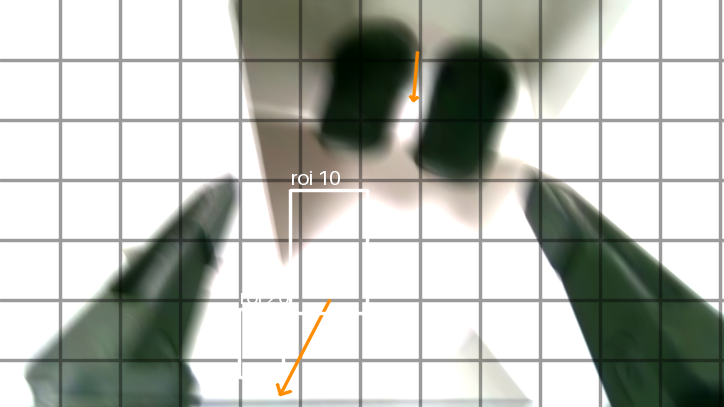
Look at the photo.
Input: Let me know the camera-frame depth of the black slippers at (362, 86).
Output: That's 39.4 cm.
